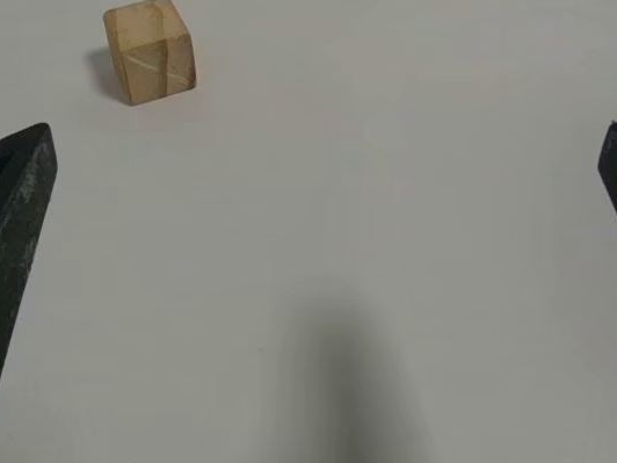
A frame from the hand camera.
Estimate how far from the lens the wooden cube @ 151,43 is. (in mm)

252 millimeters, roughly.

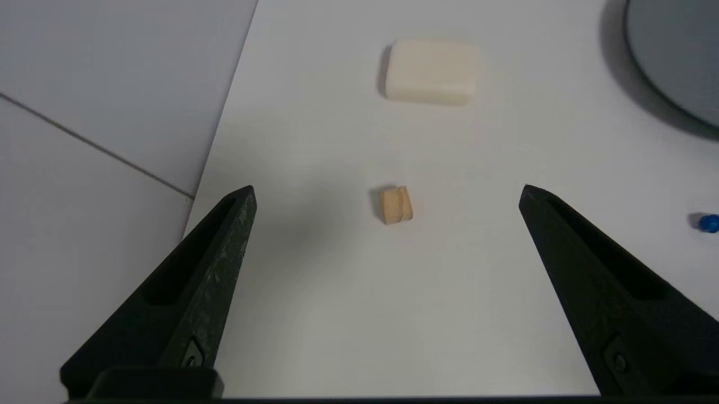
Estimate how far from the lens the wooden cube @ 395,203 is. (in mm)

312 millimeters, roughly.

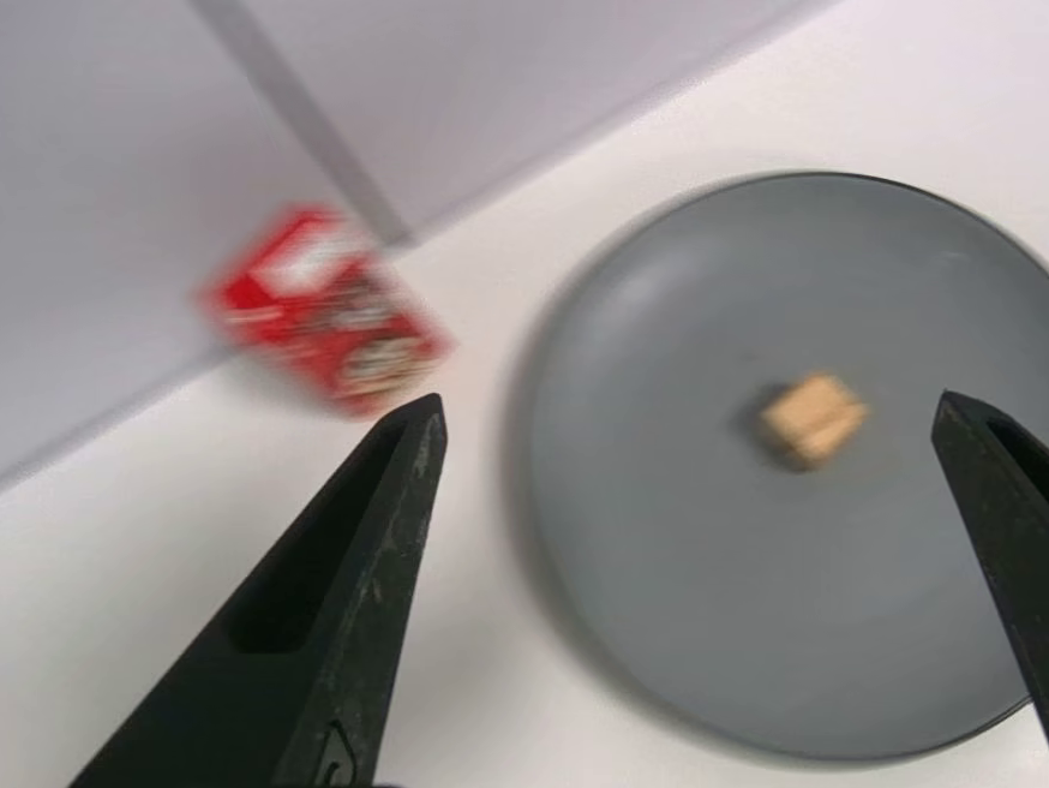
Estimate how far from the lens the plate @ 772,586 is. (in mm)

297 millimeters, roughly.

